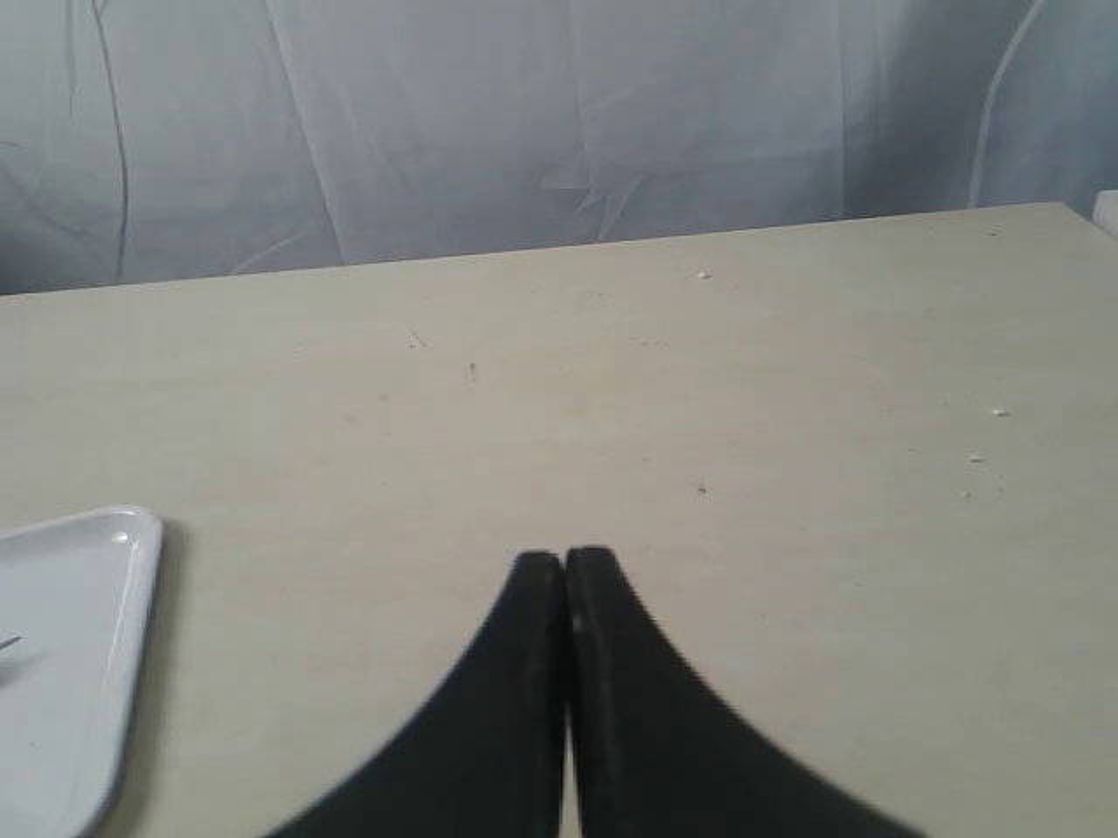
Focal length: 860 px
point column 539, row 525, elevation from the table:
0.0 cm
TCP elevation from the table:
17.9 cm
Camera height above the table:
27.1 cm
